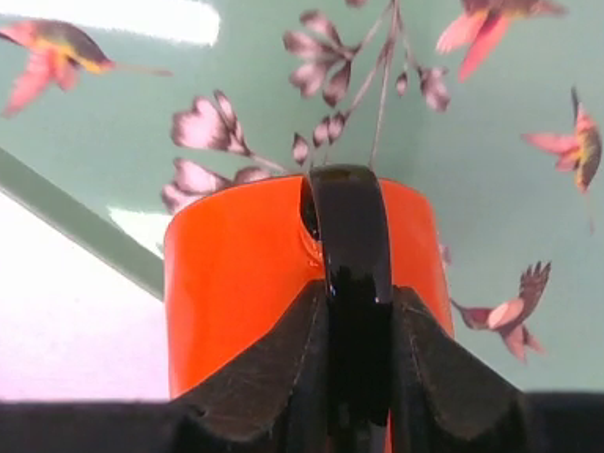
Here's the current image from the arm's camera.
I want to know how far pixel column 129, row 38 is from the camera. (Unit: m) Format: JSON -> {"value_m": 0.29}
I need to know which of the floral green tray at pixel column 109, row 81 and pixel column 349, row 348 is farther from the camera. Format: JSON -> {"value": "floral green tray at pixel column 109, row 81"}
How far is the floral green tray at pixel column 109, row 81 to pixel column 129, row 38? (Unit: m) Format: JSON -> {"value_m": 0.02}
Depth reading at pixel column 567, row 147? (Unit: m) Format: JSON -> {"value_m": 0.33}
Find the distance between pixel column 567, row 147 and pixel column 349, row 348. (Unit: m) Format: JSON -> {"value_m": 0.25}
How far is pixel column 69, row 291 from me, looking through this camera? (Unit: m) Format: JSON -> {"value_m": 0.32}
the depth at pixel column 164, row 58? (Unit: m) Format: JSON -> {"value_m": 0.30}
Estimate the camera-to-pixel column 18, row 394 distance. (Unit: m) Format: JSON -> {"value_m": 0.33}
